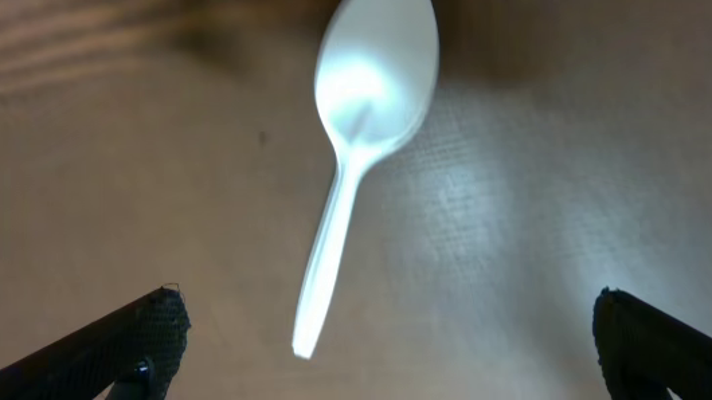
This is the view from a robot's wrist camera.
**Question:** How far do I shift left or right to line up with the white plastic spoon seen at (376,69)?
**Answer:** About 2 mm to the left.

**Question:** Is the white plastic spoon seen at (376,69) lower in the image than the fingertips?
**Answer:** No.

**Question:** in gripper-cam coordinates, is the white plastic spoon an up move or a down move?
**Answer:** Move the hand up.

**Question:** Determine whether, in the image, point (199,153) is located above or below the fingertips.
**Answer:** Point (199,153) appears above the fingertips in the image.

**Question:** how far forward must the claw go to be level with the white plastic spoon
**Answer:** Something like 76 mm.

